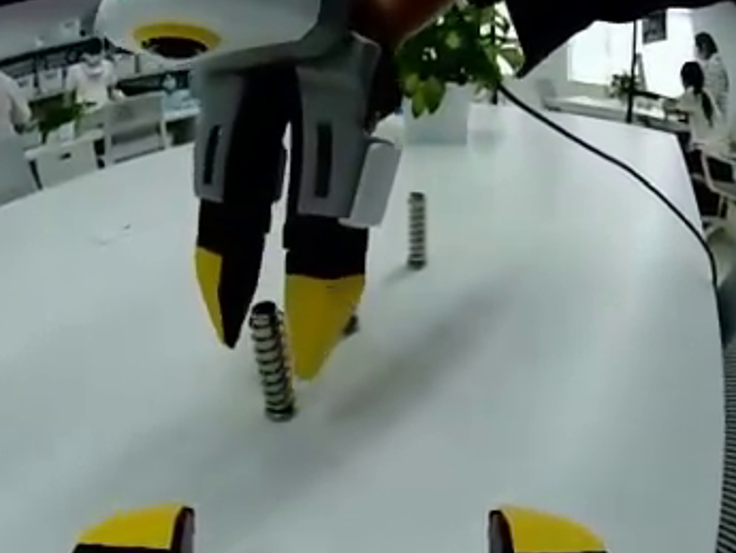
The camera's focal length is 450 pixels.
Looking at this photo, would you say the spot at <137, 163> is nearer to the camera than the spot at <45, 16>?
Yes.
Looking at this photo, would you say the spot at <257, 511> is nearer to the camera than the spot at <141, 438>?
Yes.
Looking at this photo, would you say the spot at <26, 52> is nearer to the camera than the spot at <116, 310>?
No.
please estimate depth for the spot at <237, 321>
A rough figure will do. Spell it out.
Twenty-one centimetres.
